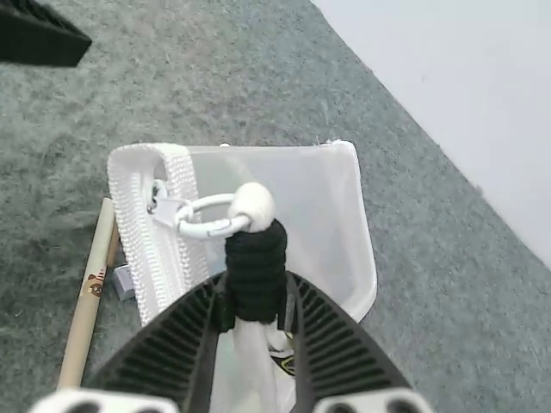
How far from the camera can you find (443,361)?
12.15 inches

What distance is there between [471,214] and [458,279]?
0.316 ft

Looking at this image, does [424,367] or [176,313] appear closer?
[176,313]

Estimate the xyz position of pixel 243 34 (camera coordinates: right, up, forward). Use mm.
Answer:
(-42, 179, 405)

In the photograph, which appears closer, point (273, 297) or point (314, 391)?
point (314, 391)

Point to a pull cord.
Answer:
(256, 259)

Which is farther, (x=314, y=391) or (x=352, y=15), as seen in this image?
(x=352, y=15)

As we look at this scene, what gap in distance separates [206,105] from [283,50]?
0.455 ft

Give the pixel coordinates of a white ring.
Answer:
(207, 225)

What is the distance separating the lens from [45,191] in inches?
9.60

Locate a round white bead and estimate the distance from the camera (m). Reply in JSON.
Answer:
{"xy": [251, 206], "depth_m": 0.122}

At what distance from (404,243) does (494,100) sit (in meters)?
0.193

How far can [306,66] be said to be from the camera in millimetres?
426

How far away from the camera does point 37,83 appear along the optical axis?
27.4 centimetres

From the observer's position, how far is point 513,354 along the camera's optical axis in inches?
13.64

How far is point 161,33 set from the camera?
35.5 centimetres

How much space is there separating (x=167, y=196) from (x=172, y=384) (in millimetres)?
73

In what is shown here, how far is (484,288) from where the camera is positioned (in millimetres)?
373

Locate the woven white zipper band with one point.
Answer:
[151,233]

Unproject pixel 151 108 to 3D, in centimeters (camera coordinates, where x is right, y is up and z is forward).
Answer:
(-10.4, 7.7, 30.7)

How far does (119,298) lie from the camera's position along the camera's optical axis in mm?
235
